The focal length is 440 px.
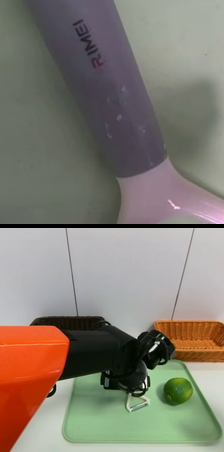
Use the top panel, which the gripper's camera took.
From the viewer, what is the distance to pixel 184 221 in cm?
15.2

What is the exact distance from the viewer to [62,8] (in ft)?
0.39

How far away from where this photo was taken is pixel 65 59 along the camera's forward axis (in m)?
0.12

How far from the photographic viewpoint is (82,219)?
0.15 metres

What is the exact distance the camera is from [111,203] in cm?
14.8

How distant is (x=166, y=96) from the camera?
14.8 centimetres

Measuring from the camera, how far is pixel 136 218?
5.39 inches

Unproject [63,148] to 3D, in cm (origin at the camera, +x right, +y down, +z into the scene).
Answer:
(-1.6, 1.2, 14.4)

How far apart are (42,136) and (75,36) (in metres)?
0.04

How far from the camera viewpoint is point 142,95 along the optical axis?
13.1cm

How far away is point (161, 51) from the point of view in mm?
147

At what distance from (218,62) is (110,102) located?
44 mm

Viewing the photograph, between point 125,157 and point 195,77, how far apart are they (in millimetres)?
38

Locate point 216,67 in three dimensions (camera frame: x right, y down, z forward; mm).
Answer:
(33, -14, 150)

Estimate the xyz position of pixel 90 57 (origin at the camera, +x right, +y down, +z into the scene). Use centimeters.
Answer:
(-0.6, -1.5, 12.2)

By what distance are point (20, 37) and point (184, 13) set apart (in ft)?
0.17
